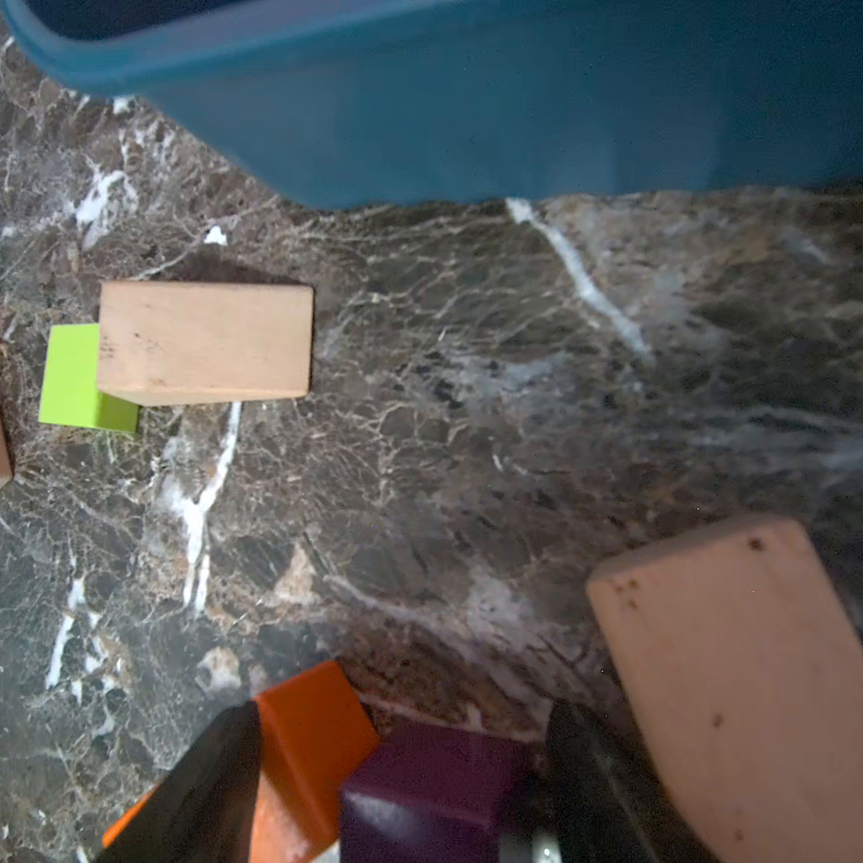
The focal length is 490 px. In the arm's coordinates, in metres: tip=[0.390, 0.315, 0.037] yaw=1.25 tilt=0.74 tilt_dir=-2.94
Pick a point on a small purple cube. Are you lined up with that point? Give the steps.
Small purple cube: at (424, 793)
Where the gripper would land if lowered vertically: (438, 702)
Error right in the picture ≈ 0.007 m, ignoring height (the point only appears left of the landing spot because of the viewpoint)
Error up in the picture ≈ -0.006 m
Picture right, in the arm's axes = (cos(yaw), sin(yaw)) = (cos(1.25), sin(1.25)) = (0.315, 0.949)
Picture up, in the arm's axes = (-sin(yaw), cos(yaw)) = (-0.949, 0.315)
Move = error right × picture right + error up × picture up = 0.007 × (0.315, 0.949) + (-0.006) × (-0.949, 0.315) = (0.008, 0.005) m
Goal = tip + move = (0.390, 0.315) + (0.008, 0.005) = (0.398, 0.320) m
Length of the move = √(0.008² + 0.005²) = 0.009 m
Lined up (within 0.02 m)? 0.009 < 0.02, so yes
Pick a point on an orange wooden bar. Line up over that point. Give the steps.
Orange wooden bar: at (311, 731)
Where the gripper would land if lowered vertically: (438, 702)
Error right in the picture ≈ -0.020 m
Error up in the picture ≈ -0.001 m
Picture right, in the arm's axes = (cos(yaw), sin(yaw)) = (cos(1.25), sin(1.25)) = (0.315, 0.949)
Picture up, in the arm's axes = (-sin(yaw), cos(yaw)) = (-0.949, 0.315)
Move = error right × picture right + error up × picture up = -0.020 × (0.315, 0.949) + (-0.001) × (-0.949, 0.315) = (-0.005, -0.019) m
Goal = tip + move = (0.390, 0.315) + (-0.005, -0.019) = (0.385, 0.296) m
Length of the move = √((-0.005)² + (-0.019)²) = 0.01965 m
Lined up before moving (within 0.02 m)? 0.01965 < 0.02, so yes
